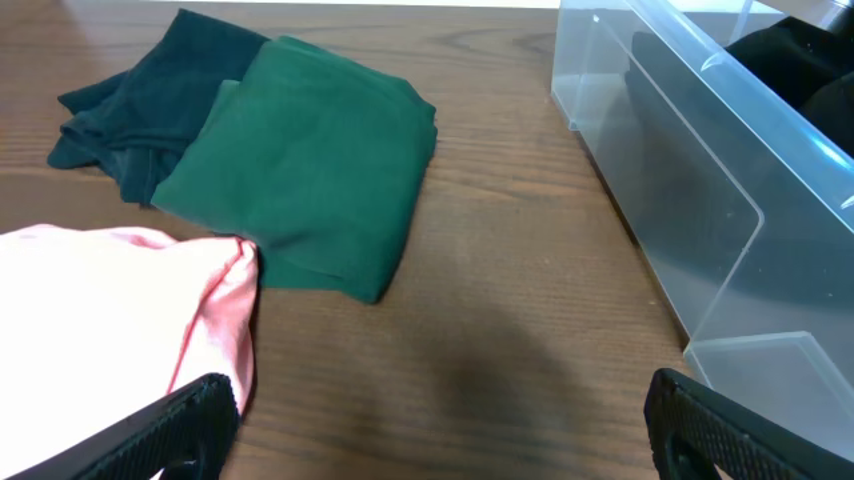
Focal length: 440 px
> Would a ruler show the dark green cloth @ (298, 175) as wider than 11 inches?
No.
> What is the Euclidean distance between the pink garment @ (126, 300) and the dark green cloth @ (298, 175)? [inches]
4.0 inches.
